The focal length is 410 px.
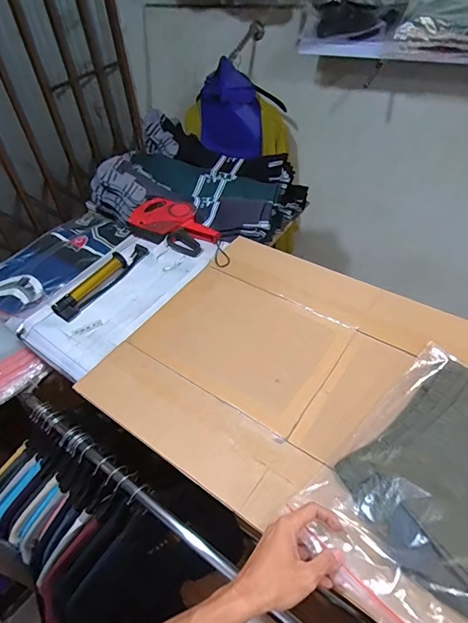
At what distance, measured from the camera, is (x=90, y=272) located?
36.44 inches

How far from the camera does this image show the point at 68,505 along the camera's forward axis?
83.8 centimetres

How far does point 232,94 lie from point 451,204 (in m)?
0.98

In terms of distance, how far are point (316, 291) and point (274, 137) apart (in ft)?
3.25

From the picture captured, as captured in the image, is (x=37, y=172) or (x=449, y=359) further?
(x=37, y=172)

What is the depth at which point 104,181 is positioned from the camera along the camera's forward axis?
1.11 meters

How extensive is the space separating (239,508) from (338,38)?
1.37 m

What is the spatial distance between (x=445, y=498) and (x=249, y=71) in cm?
173.9

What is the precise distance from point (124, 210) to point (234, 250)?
0.37 meters

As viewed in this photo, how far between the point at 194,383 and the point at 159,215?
469 millimetres

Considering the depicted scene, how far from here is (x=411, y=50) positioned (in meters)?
1.13

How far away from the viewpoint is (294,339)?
29.10 inches

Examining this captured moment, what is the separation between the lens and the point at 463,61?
109.8 centimetres

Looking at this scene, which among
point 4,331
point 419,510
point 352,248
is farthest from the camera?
point 352,248

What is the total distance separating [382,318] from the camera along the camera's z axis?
0.77 meters

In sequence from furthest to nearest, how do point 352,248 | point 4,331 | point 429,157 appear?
point 352,248 → point 429,157 → point 4,331

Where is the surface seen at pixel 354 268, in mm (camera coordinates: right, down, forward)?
(582, -207, 1961)

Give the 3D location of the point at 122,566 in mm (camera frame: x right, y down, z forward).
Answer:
(-233, 534, 850)

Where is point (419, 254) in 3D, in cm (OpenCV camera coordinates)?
(82.4, -25.2, 180.3)

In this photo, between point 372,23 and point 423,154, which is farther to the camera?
point 423,154

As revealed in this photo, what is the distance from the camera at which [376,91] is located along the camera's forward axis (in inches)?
59.87

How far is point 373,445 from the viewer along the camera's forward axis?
57.5 cm
